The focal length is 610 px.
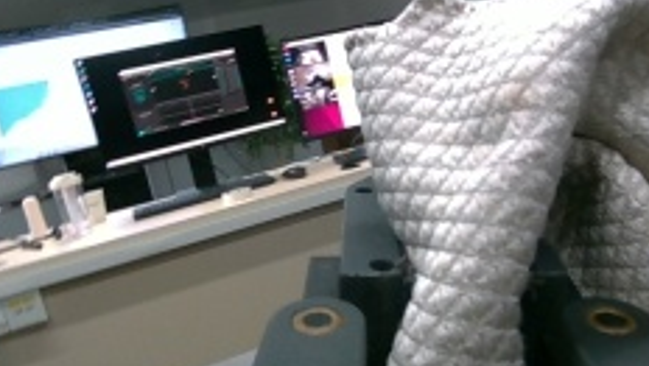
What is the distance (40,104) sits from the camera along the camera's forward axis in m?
4.174

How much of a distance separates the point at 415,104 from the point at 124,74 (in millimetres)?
1962

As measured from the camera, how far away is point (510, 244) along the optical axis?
70 mm

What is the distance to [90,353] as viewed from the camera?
5.240 ft

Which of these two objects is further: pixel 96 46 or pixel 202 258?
pixel 96 46

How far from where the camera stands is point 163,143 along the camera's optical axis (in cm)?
197.7

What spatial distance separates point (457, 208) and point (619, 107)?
2.9 centimetres

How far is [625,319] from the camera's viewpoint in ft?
0.224

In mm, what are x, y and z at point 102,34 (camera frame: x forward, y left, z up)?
(4256, 1498, 1008)

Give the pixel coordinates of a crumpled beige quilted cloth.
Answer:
(541, 210)

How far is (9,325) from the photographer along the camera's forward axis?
1.511m

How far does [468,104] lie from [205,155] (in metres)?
2.064

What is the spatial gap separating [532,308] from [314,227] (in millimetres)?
1668

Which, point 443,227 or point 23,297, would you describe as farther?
point 23,297

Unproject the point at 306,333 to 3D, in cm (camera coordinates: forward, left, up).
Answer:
(6.9, 0.2, -1.7)

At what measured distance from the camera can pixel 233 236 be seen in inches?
65.74

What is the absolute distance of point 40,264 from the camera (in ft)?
5.018

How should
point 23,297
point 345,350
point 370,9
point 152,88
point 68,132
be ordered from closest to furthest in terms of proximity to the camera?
point 345,350 < point 23,297 < point 152,88 < point 68,132 < point 370,9
